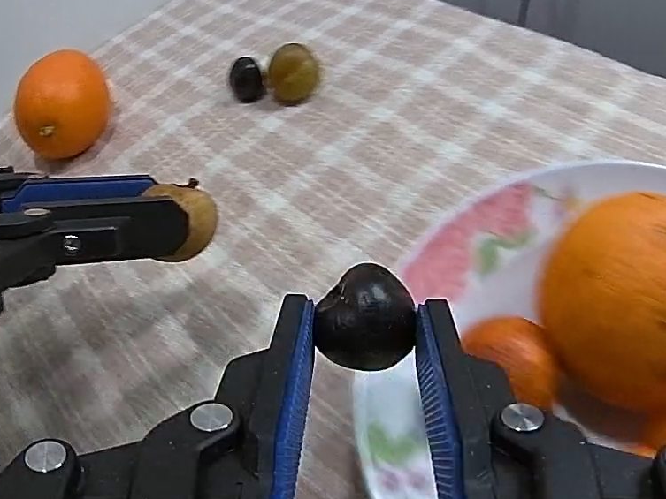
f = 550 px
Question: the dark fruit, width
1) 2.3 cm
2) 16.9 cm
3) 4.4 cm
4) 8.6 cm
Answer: 1) 2.3 cm

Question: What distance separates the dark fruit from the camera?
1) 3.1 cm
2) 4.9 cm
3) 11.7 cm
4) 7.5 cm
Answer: 3) 11.7 cm

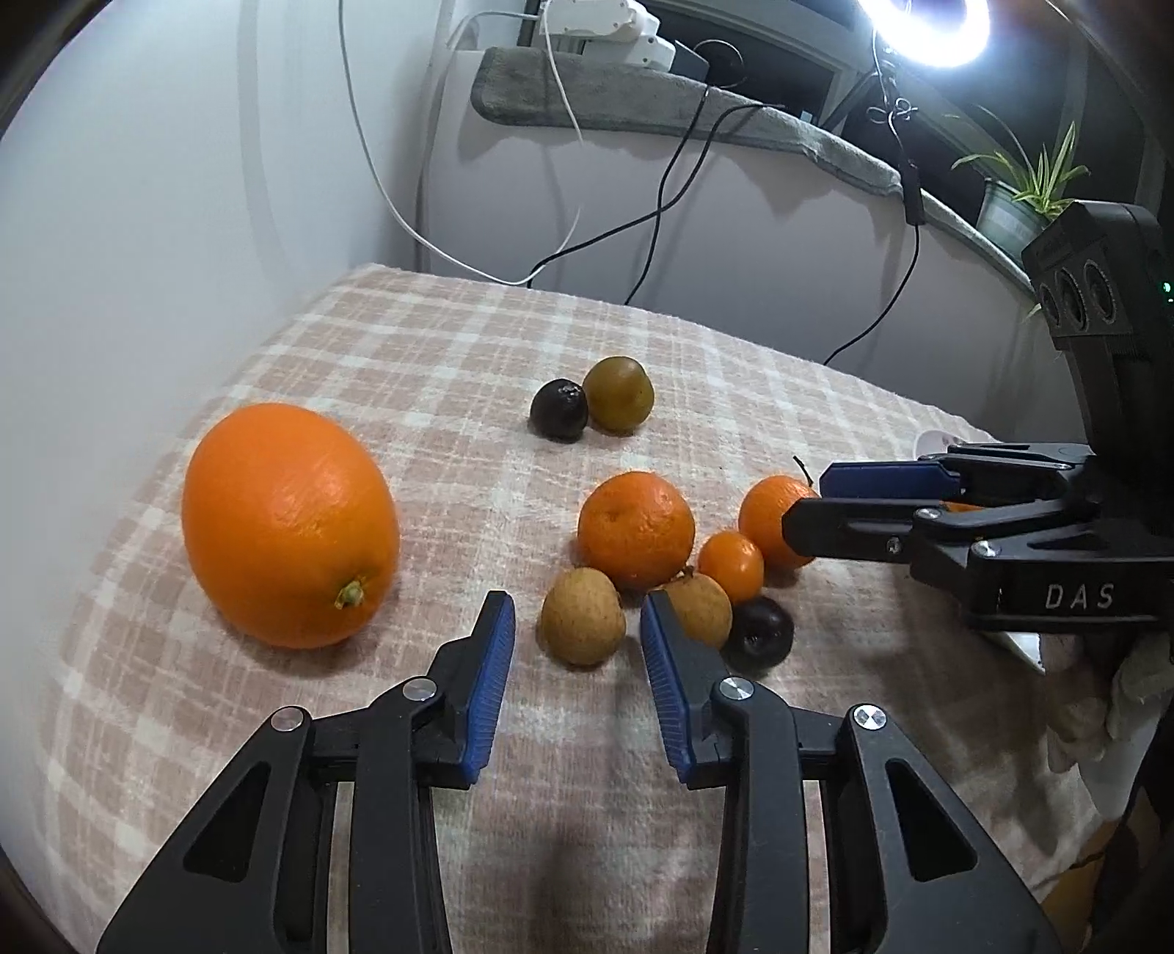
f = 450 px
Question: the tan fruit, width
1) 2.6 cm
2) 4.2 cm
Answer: 1) 2.6 cm

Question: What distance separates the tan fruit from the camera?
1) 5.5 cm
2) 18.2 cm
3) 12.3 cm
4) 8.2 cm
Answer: 3) 12.3 cm

